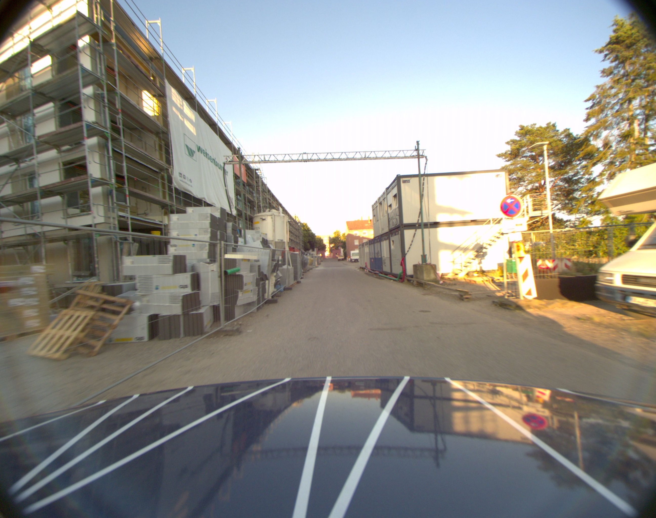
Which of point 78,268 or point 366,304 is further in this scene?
point 78,268

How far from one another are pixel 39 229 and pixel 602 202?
20.3 m

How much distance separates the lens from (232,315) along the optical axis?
19.2ft

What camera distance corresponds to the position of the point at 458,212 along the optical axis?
1246 cm

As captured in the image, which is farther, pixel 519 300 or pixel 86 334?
pixel 519 300

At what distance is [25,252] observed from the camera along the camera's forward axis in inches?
422

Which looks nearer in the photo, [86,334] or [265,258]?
[86,334]

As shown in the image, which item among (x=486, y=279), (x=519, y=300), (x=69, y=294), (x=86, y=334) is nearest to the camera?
(x=86, y=334)

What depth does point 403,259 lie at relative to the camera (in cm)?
1226

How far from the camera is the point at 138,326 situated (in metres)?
4.46

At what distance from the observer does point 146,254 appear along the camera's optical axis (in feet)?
43.8

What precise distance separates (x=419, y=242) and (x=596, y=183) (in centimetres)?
1861

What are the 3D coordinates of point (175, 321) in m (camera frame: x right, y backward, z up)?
(-3.03, -4.53, -1.18)

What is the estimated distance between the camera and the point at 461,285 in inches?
415

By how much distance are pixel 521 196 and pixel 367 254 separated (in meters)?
20.1

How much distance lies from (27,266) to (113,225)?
595 cm

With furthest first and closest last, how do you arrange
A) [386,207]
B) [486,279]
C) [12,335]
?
[386,207] → [486,279] → [12,335]

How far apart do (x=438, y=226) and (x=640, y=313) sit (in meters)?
10.4

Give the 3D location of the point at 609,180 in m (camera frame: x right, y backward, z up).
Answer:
(25.06, -20.63, 7.28)

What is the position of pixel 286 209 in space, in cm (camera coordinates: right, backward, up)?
(-965, -5190, 1166)

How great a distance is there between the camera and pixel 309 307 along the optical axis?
8017 millimetres

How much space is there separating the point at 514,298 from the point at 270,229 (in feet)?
42.9

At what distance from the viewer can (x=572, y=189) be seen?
27.1 meters
